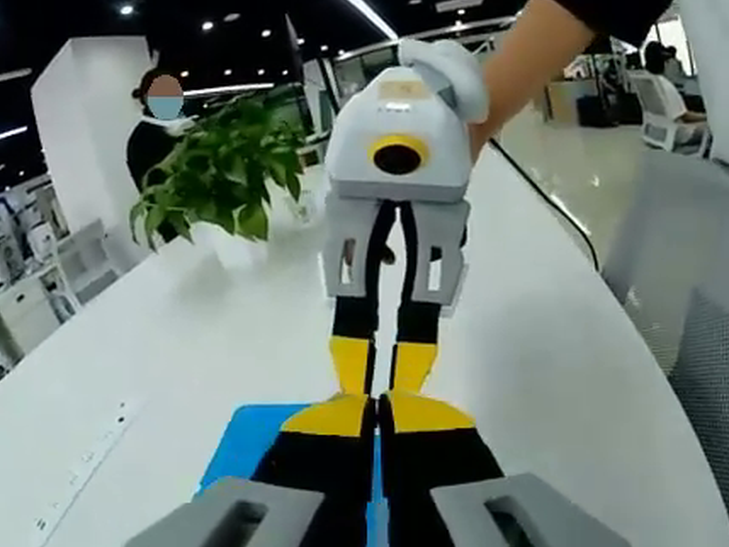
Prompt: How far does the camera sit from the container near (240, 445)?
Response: about 25.9 centimeters

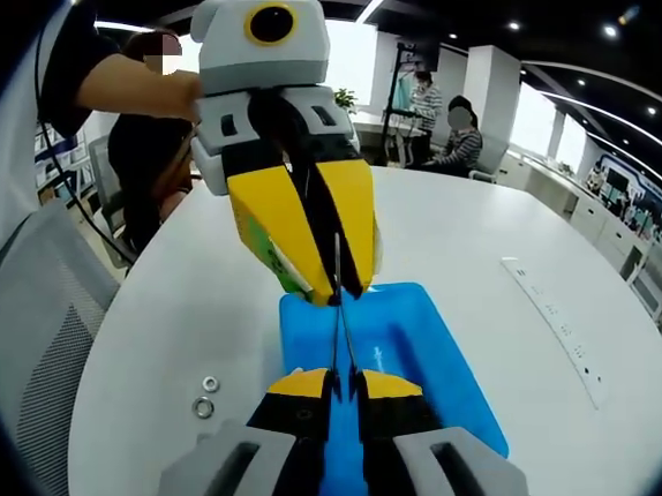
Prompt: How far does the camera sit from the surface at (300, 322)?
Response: about 19.1 centimeters

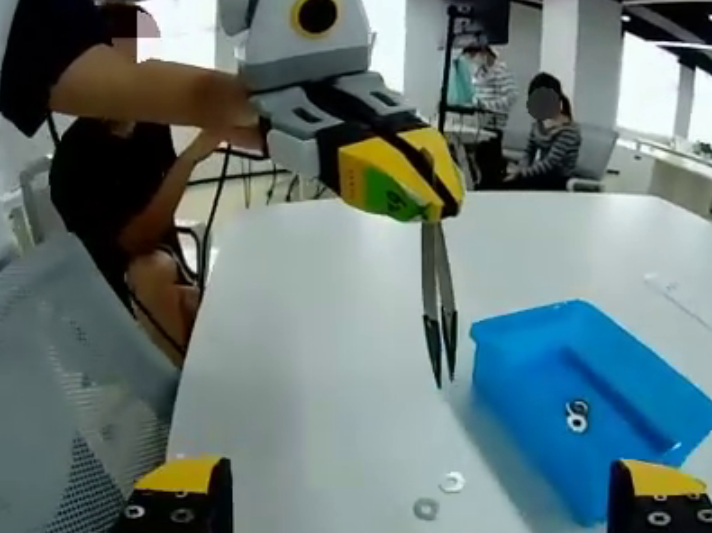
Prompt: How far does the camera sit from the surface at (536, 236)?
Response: about 56.0 centimeters

